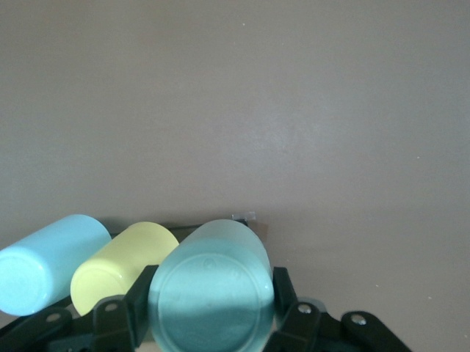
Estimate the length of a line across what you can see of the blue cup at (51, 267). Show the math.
Actual size ≈ 6.2 cm
Opposite edges: (34, 233), (66, 295)
Apparent size = √((66 − 34)² + (295 − 233)²) = 70 px
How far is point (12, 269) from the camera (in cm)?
22.4
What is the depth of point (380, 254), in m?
0.37
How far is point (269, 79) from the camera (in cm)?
37.5
